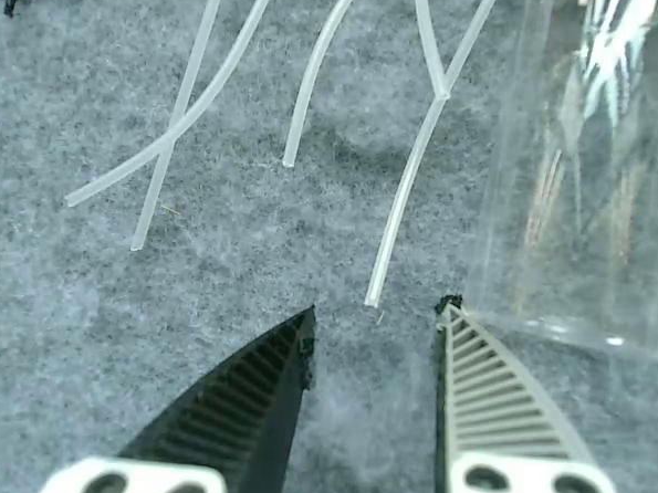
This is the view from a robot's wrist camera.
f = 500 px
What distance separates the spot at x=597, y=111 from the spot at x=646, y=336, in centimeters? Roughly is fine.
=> roughly 6 cm
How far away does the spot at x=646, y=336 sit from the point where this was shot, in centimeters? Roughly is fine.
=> roughly 12 cm
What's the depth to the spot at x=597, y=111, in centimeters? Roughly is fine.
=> roughly 13 cm
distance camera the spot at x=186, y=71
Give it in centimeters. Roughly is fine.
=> roughly 15 cm
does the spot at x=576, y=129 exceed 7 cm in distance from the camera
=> yes
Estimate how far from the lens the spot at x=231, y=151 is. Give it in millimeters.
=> roughly 143 mm
